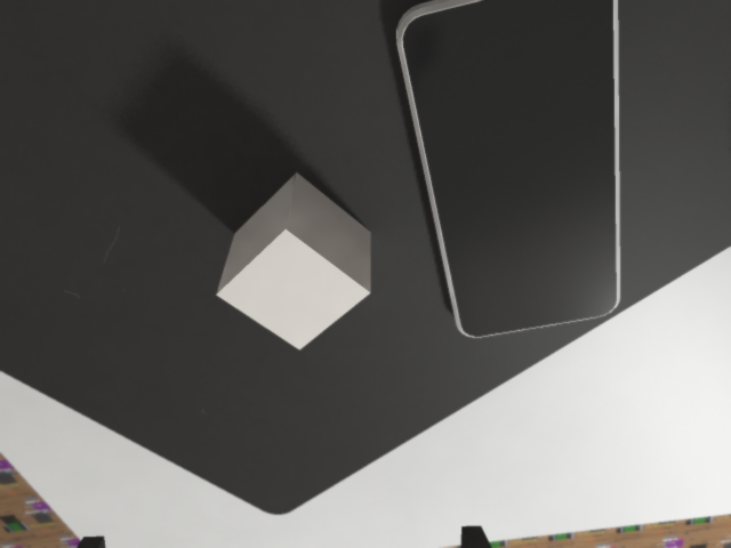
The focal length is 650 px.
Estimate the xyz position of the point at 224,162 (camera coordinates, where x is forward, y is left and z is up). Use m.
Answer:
(0.256, 0.056, 0.044)

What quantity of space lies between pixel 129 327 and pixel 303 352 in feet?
0.275

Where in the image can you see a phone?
(519, 154)

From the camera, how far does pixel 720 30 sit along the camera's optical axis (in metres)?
0.224

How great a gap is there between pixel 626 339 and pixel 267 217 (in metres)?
0.184

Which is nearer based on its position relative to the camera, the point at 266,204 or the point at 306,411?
the point at 266,204

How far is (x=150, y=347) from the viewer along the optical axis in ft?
1.042

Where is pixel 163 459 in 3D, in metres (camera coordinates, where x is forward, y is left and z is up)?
(0.374, 0.117, -0.107)

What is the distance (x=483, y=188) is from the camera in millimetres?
253

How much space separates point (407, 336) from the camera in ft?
1.023

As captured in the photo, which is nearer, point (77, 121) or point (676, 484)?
point (77, 121)

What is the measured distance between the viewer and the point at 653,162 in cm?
25.5

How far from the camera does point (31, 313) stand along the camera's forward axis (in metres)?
0.305

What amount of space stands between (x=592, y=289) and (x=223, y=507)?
26.2 centimetres

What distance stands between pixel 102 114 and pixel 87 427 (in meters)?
0.192

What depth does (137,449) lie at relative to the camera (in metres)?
0.369

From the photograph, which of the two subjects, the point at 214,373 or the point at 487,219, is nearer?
the point at 487,219

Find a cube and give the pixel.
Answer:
[297,264]

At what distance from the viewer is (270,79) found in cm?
23.5
